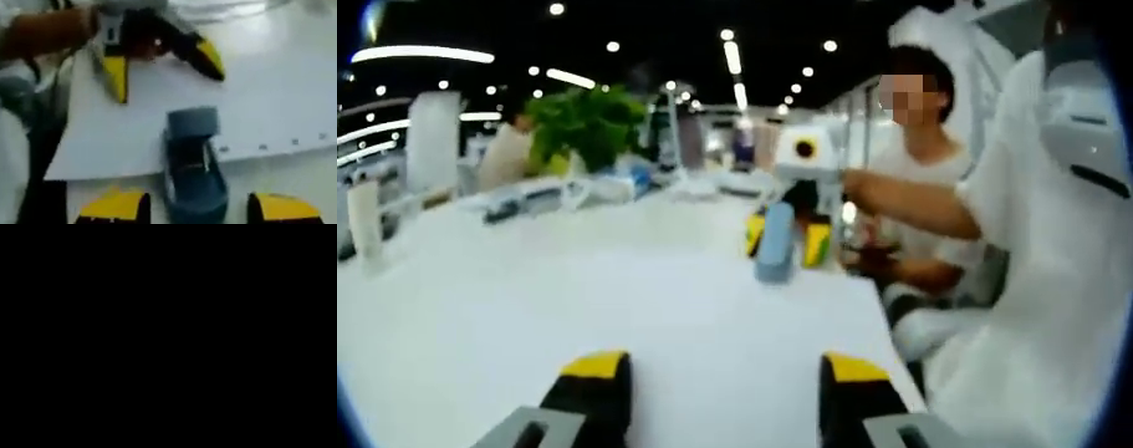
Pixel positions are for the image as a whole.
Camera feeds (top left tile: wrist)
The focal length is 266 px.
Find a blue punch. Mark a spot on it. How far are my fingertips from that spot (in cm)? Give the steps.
Where the fingertips would meet: at (215, 182), depth ≈ 12.8 cm
Blue punch: at (194, 173), depth ≈ 12.1 cm
Forward = object depth - fingertip depth = 12.1 - 12.8 = -0.7 cm
Right of the fingertips ≈ -1.1 cm
Down from the fingertips ≈ -0.7 cm
Straight-line distance = √(forward² + right² + down²) = √((-0.7)² + (-1.1)² + (-0.7)²) = 1.5 cm
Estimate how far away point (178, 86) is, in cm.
26.4
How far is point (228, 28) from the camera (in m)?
0.502
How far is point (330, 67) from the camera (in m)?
0.294
